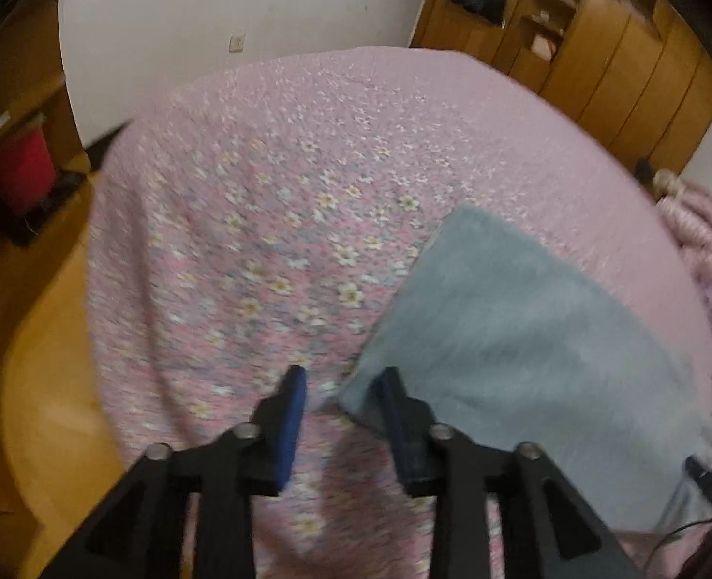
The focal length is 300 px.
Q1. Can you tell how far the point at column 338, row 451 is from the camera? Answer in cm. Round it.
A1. 10 cm

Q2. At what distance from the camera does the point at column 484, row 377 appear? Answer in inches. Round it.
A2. 5 in

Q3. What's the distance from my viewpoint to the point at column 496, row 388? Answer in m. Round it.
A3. 0.12 m

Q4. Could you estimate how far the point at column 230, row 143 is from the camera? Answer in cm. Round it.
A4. 17 cm

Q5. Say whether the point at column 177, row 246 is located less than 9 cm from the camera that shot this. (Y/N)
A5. N

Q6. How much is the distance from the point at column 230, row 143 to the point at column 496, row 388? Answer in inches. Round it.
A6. 8 in

